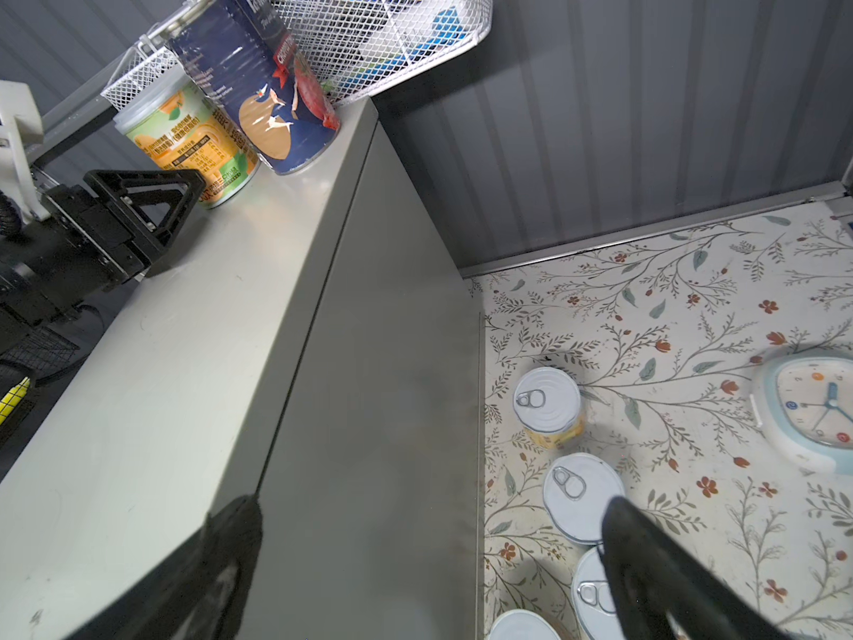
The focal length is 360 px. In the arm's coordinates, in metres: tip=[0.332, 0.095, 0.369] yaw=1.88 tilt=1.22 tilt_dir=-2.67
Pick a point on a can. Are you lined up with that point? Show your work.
Can: at (180, 129)
Where the gripper would land if lowered vertically: (575, 605)
Offset right in the picture ~ -0.197 m
Offset up in the picture ~ 0.281 m
Picture right, in the arm's axes = (cos(yaw), sin(yaw)) = (cos(1.88), sin(1.88)) = (-0.304, 0.953)
Picture up, in the arm's axes = (-sin(yaw), cos(yaw)) = (-0.953, -0.304)
Move = offset right * picture right + offset up * picture up = -0.197 * (-0.304, 0.953) + 0.281 * (-0.953, -0.304) = (-0.208, -0.273) m
Goal = tip + move = (0.332, 0.095) + (-0.208, -0.273) = (0.124, -0.178) m
Distance to move = sqrt((-0.208)**2 + (-0.273)**2) = 0.343 m
Lined up (within 0.02 m)? 0.343 >= 0.02, so no
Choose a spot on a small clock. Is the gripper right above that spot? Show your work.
Small clock: at (831, 407)
Where the gripper would land if lowered vertically: (575, 605)
Offset right in the picture ~ 0.253 m
Offset up in the picture ~ 0.124 m
Picture right, in the arm's axes = (cos(yaw), sin(yaw)) = (cos(1.88), sin(1.88)) = (-0.304, 0.953)
Picture up, in the arm's axes = (-sin(yaw), cos(yaw)) = (-0.953, -0.304)
Move = offset right * picture right + offset up * picture up = 0.253 * (-0.304, 0.953) + 0.124 * (-0.953, -0.304) = (-0.195, 0.203) m
Goal = tip + move = (0.332, 0.095) + (-0.195, 0.203) = (0.137, 0.298) m
Distance to move = sqrt((-0.195)**2 + 0.203**2) = 0.281 m
Lined up (within 0.02 m)? 0.281 >= 0.02, so no
